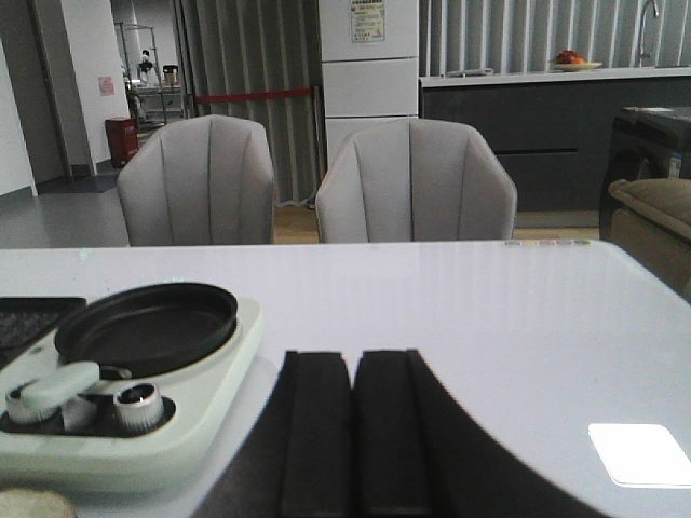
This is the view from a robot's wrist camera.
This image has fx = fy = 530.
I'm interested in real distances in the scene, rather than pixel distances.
(1) How far from the spot at pixel (403, 233) is the spot at pixel (156, 348)? Roughly is fine. Write numbers in words.
Solution: Ninety-four centimetres.
(2) What is the depth value of the spot at pixel (156, 348)? Roughly is fine. Write numbers in words.
Solution: Fifty-two centimetres.
(3) How far away does the spot at pixel (466, 377) sit from the point where this was shot? Roughly is fine. Write numbers in words.
Solution: Fifty-five centimetres.
